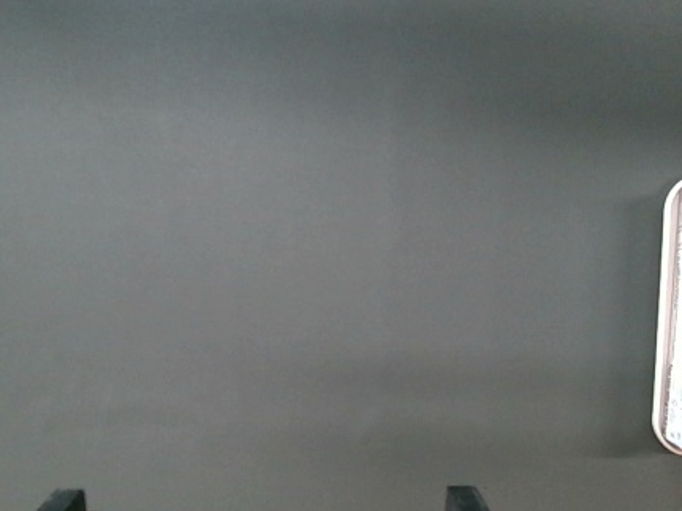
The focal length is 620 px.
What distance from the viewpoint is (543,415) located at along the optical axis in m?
0.584

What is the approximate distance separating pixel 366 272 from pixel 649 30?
32.5 cm

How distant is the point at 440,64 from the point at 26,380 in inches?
18.67

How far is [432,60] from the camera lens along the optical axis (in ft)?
1.806

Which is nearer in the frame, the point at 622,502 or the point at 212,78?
the point at 212,78

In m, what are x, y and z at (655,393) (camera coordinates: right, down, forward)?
(0.295, 0.130, 0.584)

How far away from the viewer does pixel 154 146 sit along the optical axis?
54.1cm

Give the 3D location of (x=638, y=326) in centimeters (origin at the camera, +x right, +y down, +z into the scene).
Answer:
(27.6, 6.7, 58.2)

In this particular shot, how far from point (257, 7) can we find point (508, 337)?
370 mm

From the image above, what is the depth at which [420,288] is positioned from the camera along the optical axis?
567mm

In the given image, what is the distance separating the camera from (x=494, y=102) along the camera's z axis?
55.8 cm

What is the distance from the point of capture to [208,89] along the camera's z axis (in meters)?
0.539

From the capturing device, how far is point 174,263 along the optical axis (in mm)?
551

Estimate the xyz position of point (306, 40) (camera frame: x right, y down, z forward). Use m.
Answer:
(-0.031, -0.185, 0.540)

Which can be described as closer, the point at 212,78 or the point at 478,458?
the point at 212,78

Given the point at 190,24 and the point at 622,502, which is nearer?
the point at 190,24

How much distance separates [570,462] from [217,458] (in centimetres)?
33.8

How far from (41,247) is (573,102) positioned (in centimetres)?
49.4

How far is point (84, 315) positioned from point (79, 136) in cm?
16.1

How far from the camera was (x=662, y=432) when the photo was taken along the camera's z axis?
58.3 centimetres

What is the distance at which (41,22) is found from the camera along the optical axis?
52.5 cm
